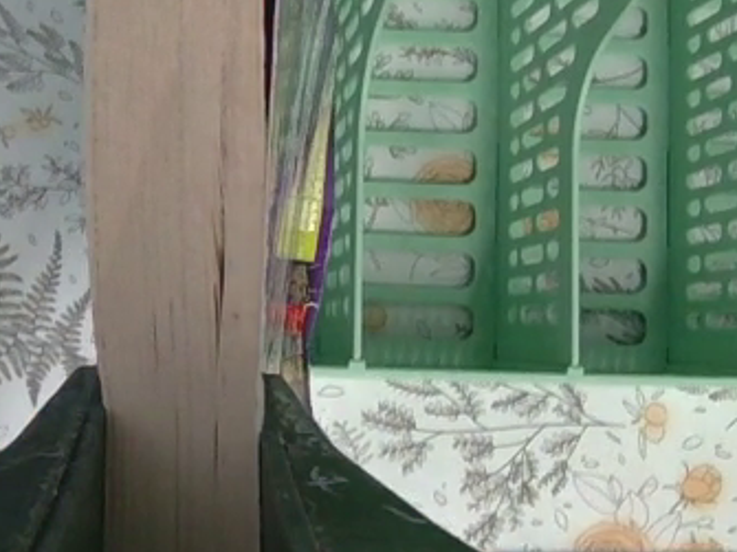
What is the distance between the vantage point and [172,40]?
0.357 feet

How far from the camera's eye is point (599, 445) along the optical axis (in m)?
0.457

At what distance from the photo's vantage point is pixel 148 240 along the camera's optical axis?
0.368 feet

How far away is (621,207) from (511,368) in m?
0.100

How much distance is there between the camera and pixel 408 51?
446mm

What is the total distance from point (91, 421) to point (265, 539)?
2.6cm

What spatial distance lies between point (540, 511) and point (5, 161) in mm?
291

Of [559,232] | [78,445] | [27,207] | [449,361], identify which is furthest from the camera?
[449,361]

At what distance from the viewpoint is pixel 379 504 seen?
0.093 metres

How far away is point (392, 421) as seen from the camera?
0.438m

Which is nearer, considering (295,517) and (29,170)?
(295,517)

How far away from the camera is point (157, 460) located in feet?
0.382

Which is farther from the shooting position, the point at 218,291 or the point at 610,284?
the point at 610,284

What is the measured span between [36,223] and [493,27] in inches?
8.95

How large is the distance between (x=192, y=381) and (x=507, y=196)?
0.331 meters

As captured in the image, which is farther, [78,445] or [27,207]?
[27,207]

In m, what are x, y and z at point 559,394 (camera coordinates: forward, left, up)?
(0.454, -0.084, -0.054)

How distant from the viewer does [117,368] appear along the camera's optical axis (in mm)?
115

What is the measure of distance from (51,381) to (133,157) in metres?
0.324

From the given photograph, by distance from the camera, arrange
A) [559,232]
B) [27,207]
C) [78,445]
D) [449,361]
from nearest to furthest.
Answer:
1. [78,445]
2. [559,232]
3. [27,207]
4. [449,361]

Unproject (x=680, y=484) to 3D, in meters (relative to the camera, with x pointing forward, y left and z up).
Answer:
(0.464, -0.139, -0.096)

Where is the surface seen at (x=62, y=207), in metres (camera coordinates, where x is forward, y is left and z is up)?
(0.412, 0.139, 0.031)

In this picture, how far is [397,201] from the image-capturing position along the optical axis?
442 mm
